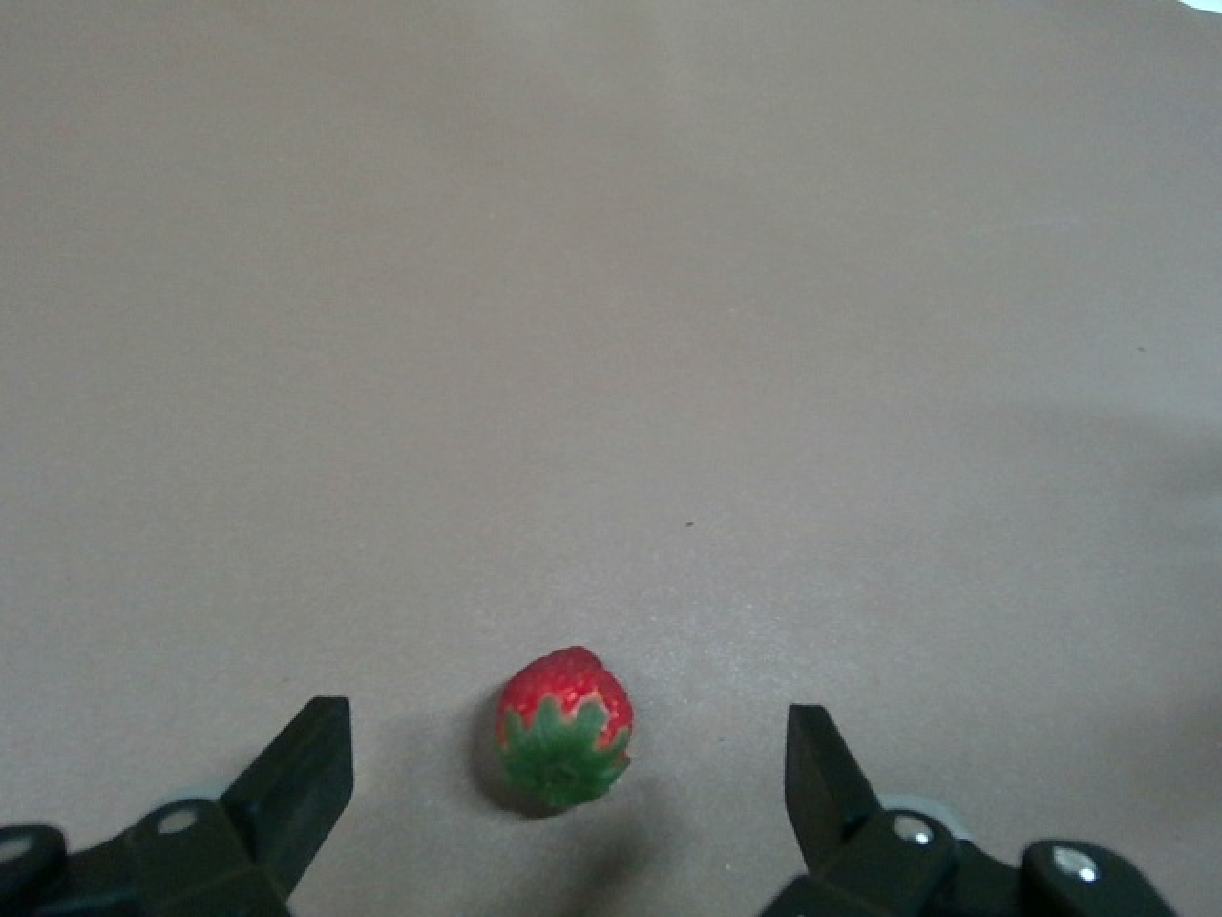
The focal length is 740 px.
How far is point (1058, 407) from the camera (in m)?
0.288
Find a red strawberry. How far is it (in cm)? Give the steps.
Location: (566, 711)
Endpoints: (531, 663), (597, 796)
Size in pixels = sqrt((597 - 531)^2 + (796 - 663)^2) = 148 px
Physical size ≈ 3.1 cm
Depth = focal length * physical size / size in pixels = 740 * 3.1 / 148 = 15.5 cm
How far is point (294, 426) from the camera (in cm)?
19.5
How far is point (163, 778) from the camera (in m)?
0.152
